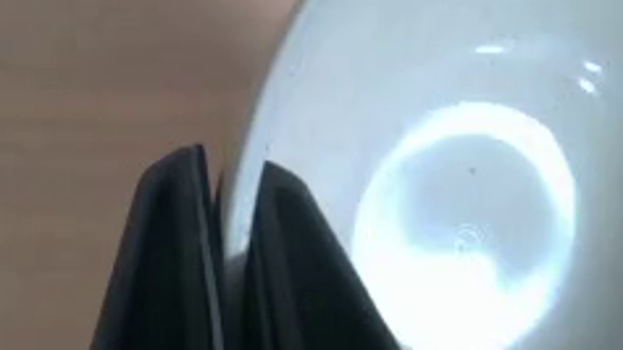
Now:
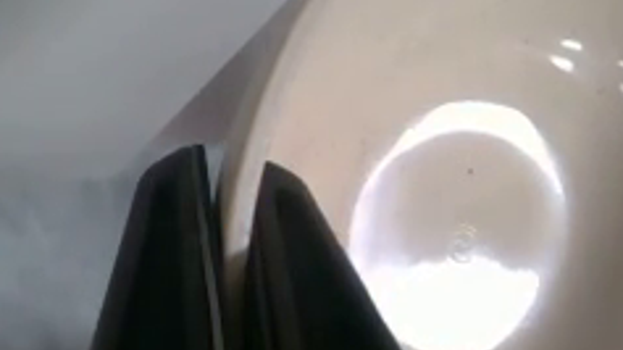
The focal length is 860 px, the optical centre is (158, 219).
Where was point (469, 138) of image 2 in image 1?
moved
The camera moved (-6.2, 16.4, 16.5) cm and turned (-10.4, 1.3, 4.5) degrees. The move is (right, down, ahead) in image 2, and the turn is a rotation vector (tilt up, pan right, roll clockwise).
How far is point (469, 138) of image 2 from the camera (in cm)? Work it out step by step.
Match in image 1: it moved, so can't triangulate
Depth by eye: about 16.9 cm
